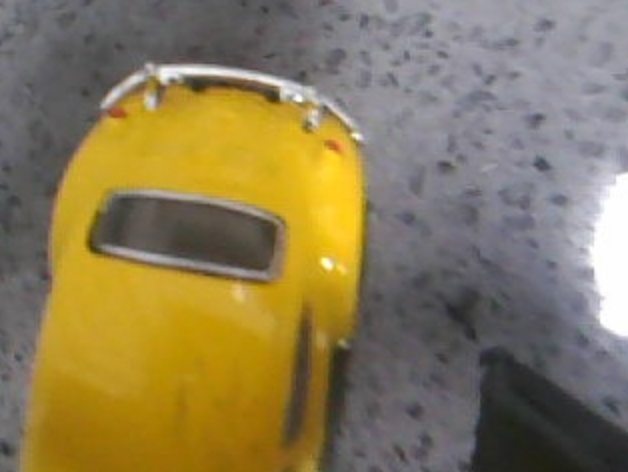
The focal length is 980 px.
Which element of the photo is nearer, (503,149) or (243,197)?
(243,197)

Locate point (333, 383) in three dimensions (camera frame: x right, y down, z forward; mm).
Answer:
(3, 23, 156)

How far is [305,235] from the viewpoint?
13.4 centimetres

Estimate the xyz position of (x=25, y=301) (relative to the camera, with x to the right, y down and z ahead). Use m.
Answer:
(-0.049, 0.011, 0.164)

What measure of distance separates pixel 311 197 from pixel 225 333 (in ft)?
0.077

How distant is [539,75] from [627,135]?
0.051ft

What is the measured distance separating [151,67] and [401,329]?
2.24 inches

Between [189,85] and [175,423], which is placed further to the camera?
[189,85]

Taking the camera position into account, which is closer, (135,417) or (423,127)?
(135,417)

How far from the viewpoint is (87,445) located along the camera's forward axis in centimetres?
12.4

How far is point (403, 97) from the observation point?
0.513 ft

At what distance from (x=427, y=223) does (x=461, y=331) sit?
0.018 m

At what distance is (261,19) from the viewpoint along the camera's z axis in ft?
0.515

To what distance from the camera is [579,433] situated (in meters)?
0.103

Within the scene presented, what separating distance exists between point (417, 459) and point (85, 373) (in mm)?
60

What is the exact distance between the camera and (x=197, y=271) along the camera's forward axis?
0.127 metres

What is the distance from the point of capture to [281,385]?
0.126m

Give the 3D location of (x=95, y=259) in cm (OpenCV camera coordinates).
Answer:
(-2.9, 0.3, 12.9)

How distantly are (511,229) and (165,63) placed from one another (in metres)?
0.061

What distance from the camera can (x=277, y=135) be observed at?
14.0 cm

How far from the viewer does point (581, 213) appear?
0.156m
